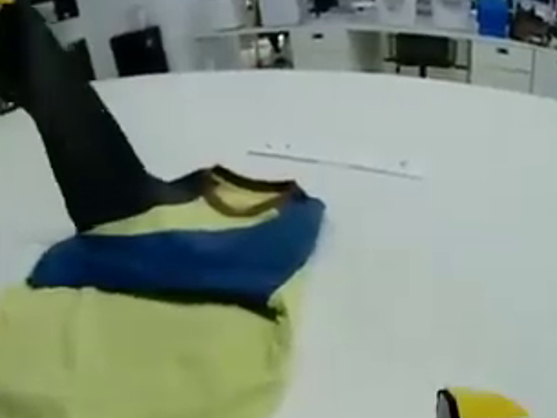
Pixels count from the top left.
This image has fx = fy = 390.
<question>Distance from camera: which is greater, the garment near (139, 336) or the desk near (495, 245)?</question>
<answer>desk</answer>
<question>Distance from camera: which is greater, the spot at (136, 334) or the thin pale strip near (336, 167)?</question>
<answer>thin pale strip near (336, 167)</answer>
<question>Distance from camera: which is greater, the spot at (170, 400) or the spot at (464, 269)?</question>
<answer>spot at (464, 269)</answer>
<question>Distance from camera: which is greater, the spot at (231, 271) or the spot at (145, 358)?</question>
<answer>spot at (231, 271)</answer>
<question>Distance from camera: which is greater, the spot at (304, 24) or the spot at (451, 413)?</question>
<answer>spot at (304, 24)</answer>
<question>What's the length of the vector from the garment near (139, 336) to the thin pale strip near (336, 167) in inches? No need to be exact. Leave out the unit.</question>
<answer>15</answer>
